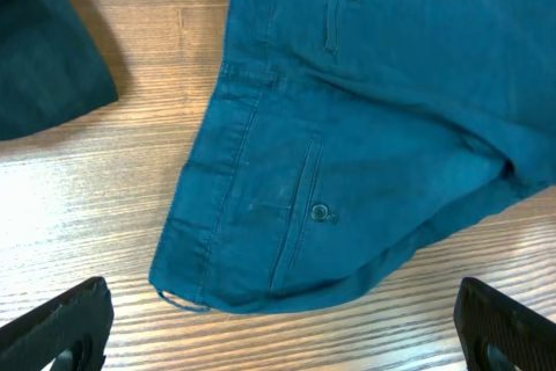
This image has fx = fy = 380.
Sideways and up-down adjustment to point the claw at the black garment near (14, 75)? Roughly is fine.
Correction is 18 cm left and 2 cm up.
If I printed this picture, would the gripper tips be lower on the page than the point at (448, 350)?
No.
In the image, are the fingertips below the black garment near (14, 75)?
Yes.
